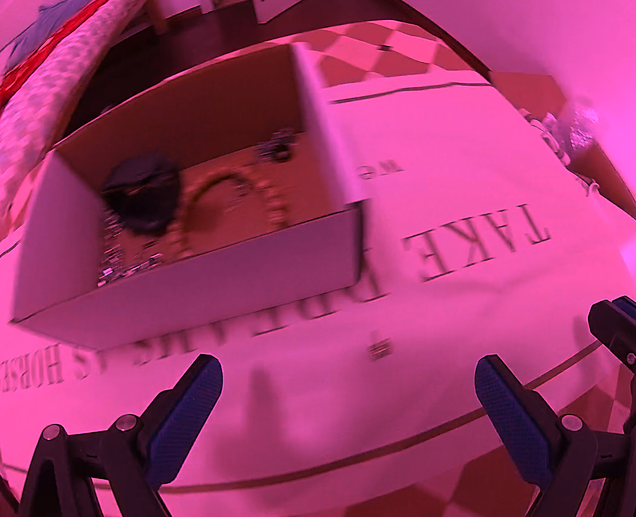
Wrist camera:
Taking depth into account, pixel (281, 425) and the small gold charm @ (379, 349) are 61 mm apart.
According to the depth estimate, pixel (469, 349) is 136 mm from the camera.
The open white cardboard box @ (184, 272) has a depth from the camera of 100 mm.
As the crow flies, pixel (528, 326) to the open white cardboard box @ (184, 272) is 165 mm.
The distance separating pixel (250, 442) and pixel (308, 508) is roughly 44 mm.
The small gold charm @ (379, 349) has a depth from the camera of 142 mm.
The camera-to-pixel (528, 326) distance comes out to 135 mm.
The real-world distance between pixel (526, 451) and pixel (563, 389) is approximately 98 mm.
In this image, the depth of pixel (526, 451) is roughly 58 mm.
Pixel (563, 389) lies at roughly 118 mm from the camera.
